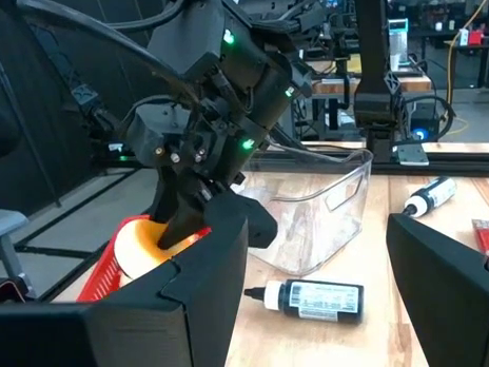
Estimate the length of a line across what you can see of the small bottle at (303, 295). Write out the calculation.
Real span ≈ 3.7 cm
Edges: (301, 319), (305, 279)
Span in the image = √((305 - 301)² + (319 - 279)²) = 40 px
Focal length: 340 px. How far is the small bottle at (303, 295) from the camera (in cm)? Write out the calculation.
Depth = focal length · real span / span in the image = 340 · 3.7 / 40 = 31.4 cm
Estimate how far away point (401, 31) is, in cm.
187.9
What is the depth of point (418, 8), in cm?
408.1
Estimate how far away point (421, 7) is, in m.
4.072
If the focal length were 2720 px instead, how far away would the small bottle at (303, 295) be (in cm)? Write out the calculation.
Depth = focal length · real span / span in the image = 2720 · 3.7 / 40 = 251.6 cm
